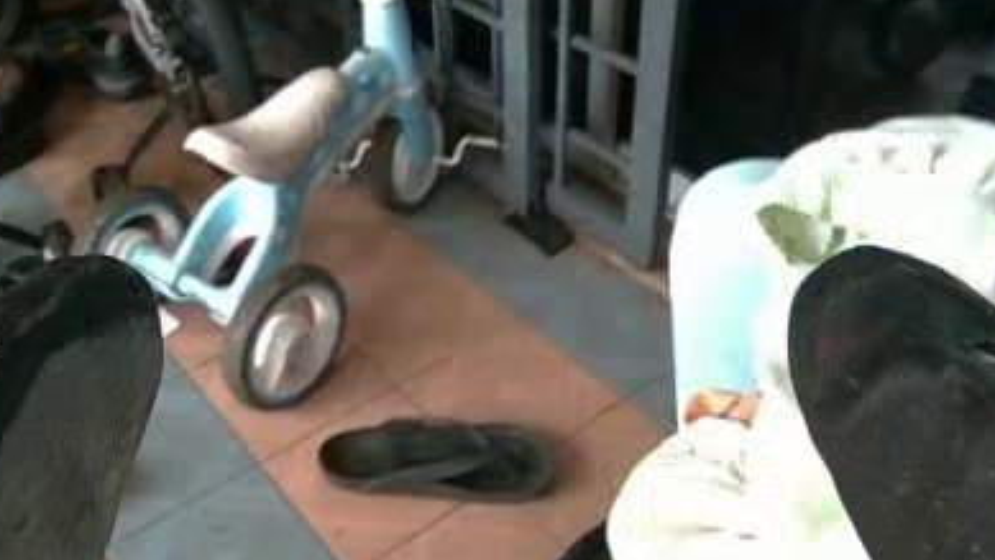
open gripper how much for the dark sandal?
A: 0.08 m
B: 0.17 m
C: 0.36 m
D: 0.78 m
A
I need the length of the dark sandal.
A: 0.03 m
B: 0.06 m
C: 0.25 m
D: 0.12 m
C
